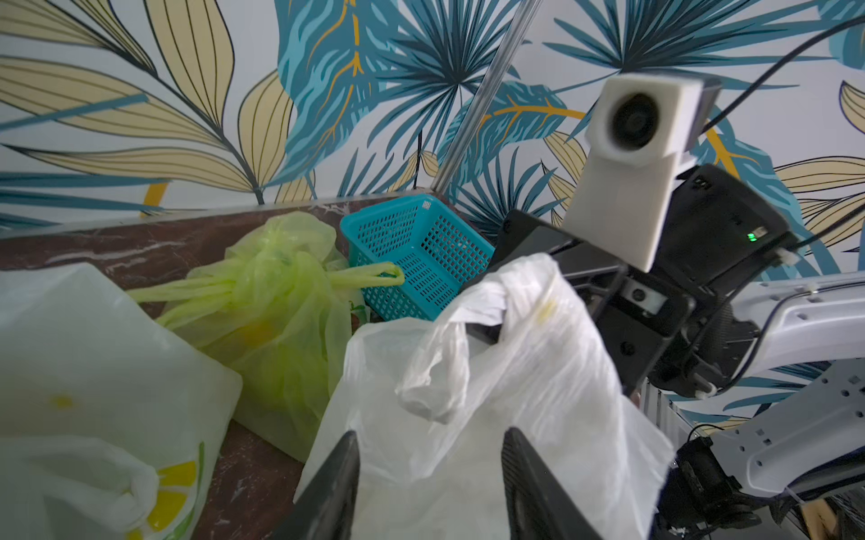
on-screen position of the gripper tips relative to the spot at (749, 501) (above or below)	Above
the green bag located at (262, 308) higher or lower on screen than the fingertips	Higher
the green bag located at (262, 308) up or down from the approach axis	Down
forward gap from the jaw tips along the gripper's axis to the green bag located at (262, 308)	17.0 centimetres
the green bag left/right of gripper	Left
